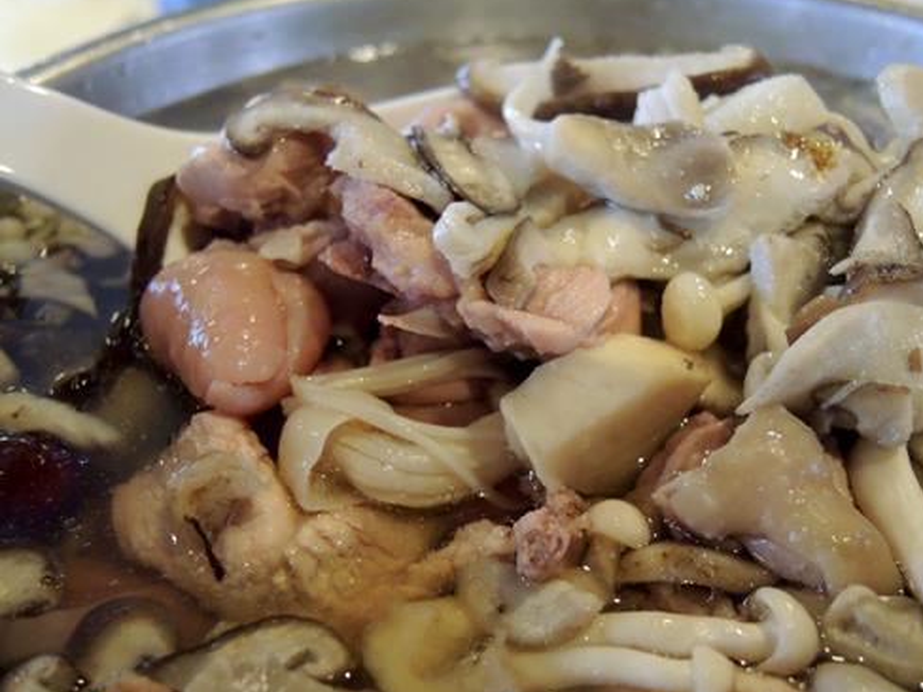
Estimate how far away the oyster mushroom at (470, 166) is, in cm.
25.2
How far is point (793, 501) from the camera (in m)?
0.190
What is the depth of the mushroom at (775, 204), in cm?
25.6
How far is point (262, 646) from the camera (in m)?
0.166
